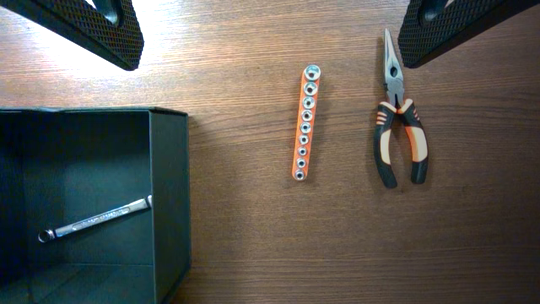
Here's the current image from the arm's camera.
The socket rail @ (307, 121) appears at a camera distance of 11.2 inches.
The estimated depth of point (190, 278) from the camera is 12.7 inches.
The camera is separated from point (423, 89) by 11.6 inches.
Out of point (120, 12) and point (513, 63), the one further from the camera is point (513, 63).
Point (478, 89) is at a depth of 11.5 inches.
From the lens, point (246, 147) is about 12.1 inches away.
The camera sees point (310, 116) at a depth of 11.1 inches.
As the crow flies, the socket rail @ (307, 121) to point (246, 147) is 3.0 inches.
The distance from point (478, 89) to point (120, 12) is 13.5 inches.
